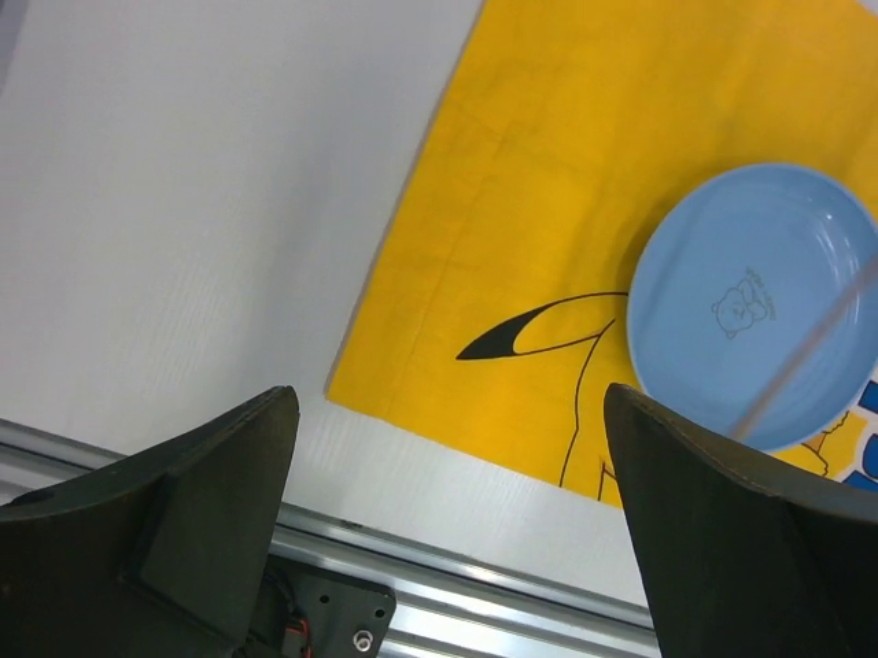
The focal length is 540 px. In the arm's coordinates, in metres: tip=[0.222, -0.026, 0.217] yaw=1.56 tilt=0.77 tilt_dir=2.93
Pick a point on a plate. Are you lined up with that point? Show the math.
Plate: pixel (757, 252)
Going straight down, the gripper lands at: (396, 322)
Error right in the picture: about 0.256 m
Error up in the picture: about 0.043 m
Picture right, in the arm's axes = (cos(yaw), sin(yaw)) = (cos(1.56), sin(1.56)) = (0.011, 1.000)
Picture up, in the arm's axes = (-sin(yaw), cos(yaw)) = (-1.000, 0.011)
Move = error right * picture right + error up * picture up = 0.256 * (0.011, 1.000) + 0.043 * (-1.000, 0.011) = (-0.040, 0.256) m
Goal = tip + move = (0.222, -0.026) + (-0.040, 0.256) = (0.182, 0.230) m
Distance to move = sqrt((-0.040)^2 + 0.256^2) = 0.259 m
Lined up (within 0.02 m)? 0.259 >= 0.02, so no
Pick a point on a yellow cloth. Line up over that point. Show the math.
Yellow cloth: pixel (586, 113)
Going straight down, the gripper lands at: (396, 322)
Error right in the picture: about 0.126 m
Error up in the picture: about 0.134 m
Picture right, in the arm's axes = (cos(yaw), sin(yaw)) = (cos(1.56), sin(1.56)) = (0.011, 1.000)
Picture up, in the arm's axes = (-sin(yaw), cos(yaw)) = (-1.000, 0.011)
Move = error right * picture right + error up * picture up = 0.126 * (0.011, 1.000) + 0.134 * (-1.000, 0.011) = (-0.133, 0.127) m
Goal = tip + move = (0.222, -0.026) + (-0.133, 0.127) = (0.089, 0.101) m
Distance to move = sqrt((-0.133)^2 + 0.127^2) = 0.184 m
Lined up to begin with (within 0.02 m)? 0.184 >= 0.02, so no
